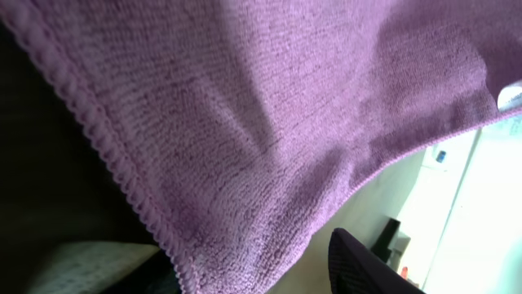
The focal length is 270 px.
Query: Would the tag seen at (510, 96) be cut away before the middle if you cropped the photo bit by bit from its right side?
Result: yes
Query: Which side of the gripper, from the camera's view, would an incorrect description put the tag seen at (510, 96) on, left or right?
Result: left
